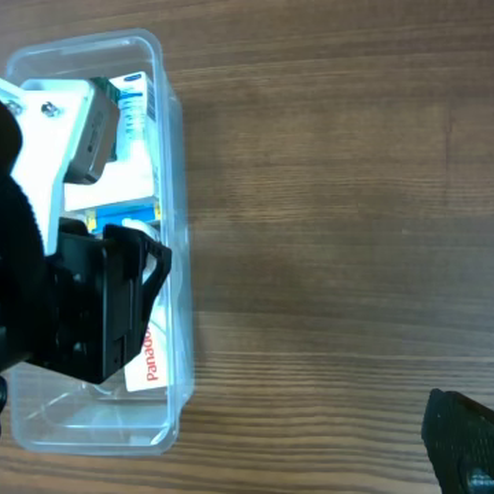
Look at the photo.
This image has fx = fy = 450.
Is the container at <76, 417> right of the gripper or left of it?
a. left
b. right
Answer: a
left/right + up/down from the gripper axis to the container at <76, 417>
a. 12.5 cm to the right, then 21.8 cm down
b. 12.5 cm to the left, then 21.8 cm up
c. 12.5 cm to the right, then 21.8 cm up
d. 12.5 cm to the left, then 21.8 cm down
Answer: d
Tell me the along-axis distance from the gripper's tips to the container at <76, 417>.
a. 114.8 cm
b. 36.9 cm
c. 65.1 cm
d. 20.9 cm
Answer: d
